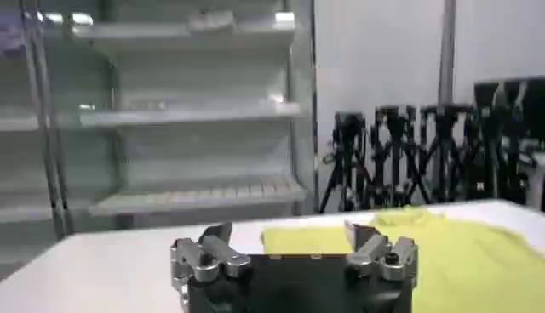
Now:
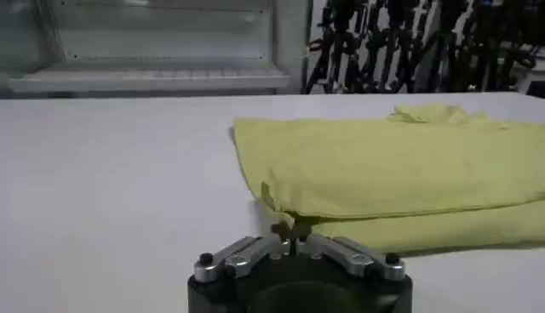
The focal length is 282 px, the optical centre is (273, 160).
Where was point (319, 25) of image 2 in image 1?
[330, 142]
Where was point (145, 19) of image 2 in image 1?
[191, 150]
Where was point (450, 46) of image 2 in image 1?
[452, 150]
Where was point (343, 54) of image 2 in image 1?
[352, 165]
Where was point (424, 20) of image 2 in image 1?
[424, 130]
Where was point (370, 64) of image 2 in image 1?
[377, 172]
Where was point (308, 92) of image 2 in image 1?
[328, 197]
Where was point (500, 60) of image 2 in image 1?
[505, 158]
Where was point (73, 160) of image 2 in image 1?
[140, 283]
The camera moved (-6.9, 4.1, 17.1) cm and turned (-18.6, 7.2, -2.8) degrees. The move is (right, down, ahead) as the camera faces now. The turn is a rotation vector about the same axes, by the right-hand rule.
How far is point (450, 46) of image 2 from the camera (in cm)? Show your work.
In image 1: (452, 150)
Lens distortion: small
Corrected for the turn = (452, 150) rotated by (18.6, -7.2, 2.8) degrees = (417, 66)
Parallax in x = 417 - 450 = -33 px
Pixels from centre = 417 - 273 = 144 px
Depth = (focal length × move right - pixels from centre × move ahead) / parallax = (282 × (-6.9) - 144 × 17.1) / (-33) = (-1945.8 - 2462.4) / (-33) = -4408.2 / (-33) = 133.6 cm
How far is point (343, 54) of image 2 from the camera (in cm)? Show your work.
In image 1: (352, 165)
Lens distortion: small
Corrected for the turn = (352, 165) rotated by (18.6, -7.2, 2.8) degrees = (319, 75)
Parallax in x = 319 - 343 = -24 px
Pixels from centre = 319 - 273 = 46 px
Depth = (focal length × move right - pixels from centre × move ahead) / parallax = (282 × (-6.9) - 46 × 17.1) / (-24) = (-1945.8 - 786.6) / (-24) = -2732.4 / (-24) = 113.9 cm
